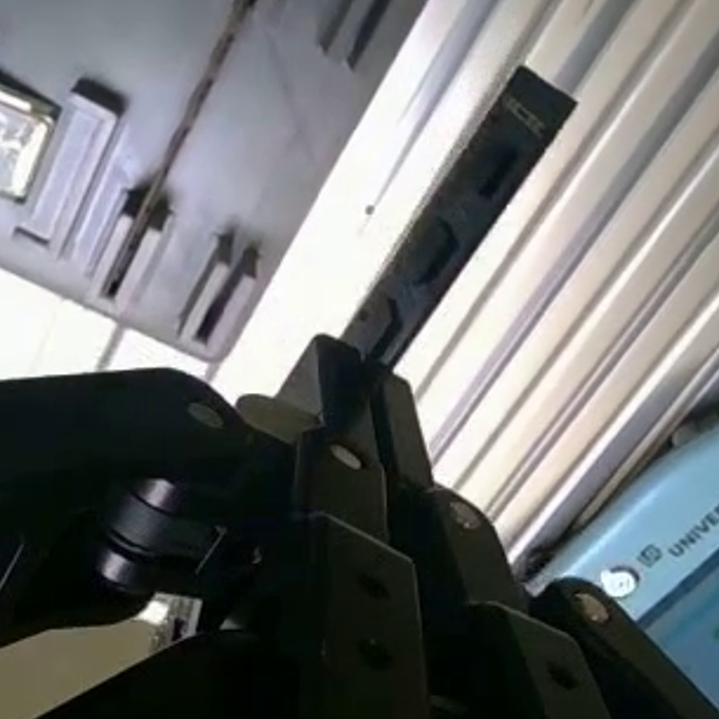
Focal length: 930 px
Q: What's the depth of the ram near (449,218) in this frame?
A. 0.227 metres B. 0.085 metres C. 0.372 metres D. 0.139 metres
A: D
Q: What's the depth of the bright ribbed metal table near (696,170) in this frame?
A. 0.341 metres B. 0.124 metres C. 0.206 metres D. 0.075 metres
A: A
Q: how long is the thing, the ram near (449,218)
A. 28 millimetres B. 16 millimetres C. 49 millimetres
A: C
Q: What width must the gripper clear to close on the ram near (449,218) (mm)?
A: 10 millimetres
